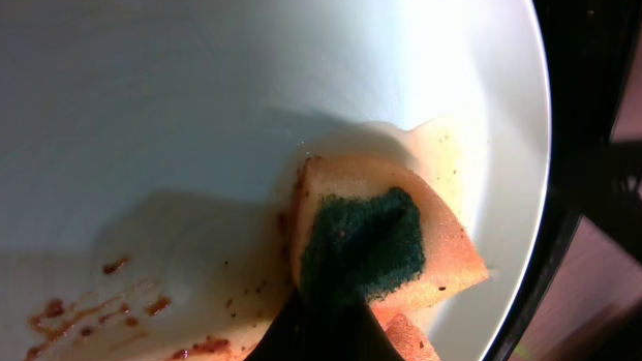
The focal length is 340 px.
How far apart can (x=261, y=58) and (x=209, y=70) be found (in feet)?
0.04

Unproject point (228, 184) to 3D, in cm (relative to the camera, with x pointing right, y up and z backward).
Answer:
(-2.1, -0.1, -7.5)

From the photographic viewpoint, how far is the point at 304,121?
78 mm

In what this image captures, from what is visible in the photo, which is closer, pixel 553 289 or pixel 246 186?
pixel 246 186

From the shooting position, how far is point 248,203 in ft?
0.26

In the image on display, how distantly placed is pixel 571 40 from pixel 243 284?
129 mm

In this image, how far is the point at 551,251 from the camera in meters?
0.16

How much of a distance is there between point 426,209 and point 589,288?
175mm

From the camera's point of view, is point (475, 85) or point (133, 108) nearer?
point (133, 108)

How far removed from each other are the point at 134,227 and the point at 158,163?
1.4 cm

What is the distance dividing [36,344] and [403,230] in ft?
0.27

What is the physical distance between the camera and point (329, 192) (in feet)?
0.26

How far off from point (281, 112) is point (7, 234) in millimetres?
56

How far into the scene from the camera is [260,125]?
7.4 cm

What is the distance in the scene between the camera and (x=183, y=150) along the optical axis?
6.9cm

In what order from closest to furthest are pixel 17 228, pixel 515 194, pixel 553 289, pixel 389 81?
1. pixel 17 228
2. pixel 389 81
3. pixel 515 194
4. pixel 553 289

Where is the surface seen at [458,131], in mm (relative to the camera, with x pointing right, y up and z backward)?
(41, 15, -100)

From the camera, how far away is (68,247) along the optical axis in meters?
0.07

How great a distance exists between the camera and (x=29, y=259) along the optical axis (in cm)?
6.3

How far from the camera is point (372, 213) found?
0.267ft

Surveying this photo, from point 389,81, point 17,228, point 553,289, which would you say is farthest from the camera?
point 553,289

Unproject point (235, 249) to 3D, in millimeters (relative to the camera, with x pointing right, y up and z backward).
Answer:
(-20, -17, -80)

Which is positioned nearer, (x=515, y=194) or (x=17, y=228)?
(x=17, y=228)
